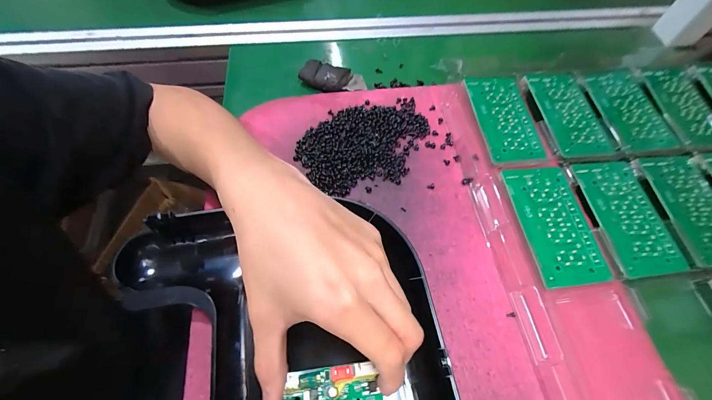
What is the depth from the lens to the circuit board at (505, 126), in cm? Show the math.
Opposite edges: (490, 78), (521, 163)
Physical span parallel to the image plane ≈ 9.1 cm
Span in pixels = √((521 - 490)² + (163 - 78)²) = 90 px
Focal length ≈ 330 px
Depth = focal length · physical span / span in pixels = 330 · 9.1 / 90 = 33.4 cm
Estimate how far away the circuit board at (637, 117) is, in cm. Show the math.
Opposite edges: (583, 78), (680, 147)
Physical span parallel to the image plane ≈ 12.7 cm
Span in pixels = √((680 - 583)² + (147 - 78)²) = 119 px
Depth = focal length · physical span / span in pixels = 330 · 12.7 / 119 = 35.2 cm
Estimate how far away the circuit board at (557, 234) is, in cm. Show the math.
Opposite edges: (533, 168), (580, 285)
Physical span parallel to the image plane ≈ 10.7 cm
Span in pixels = √((580 - 533)² + (285 - 168)²) = 126 px
Depth = focal length · physical span / span in pixels = 330 · 10.7 / 126 = 28.0 cm
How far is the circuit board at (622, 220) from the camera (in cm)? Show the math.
Opposite edges: (593, 163), (658, 276)
Physical span parallel to the image plane ≈ 11.3 cm
Span in pixels = √((658 - 593)² + (276 - 163)²) = 130 px
Depth = focal length · physical span / span in pixels = 330 · 11.3 / 130 = 28.7 cm
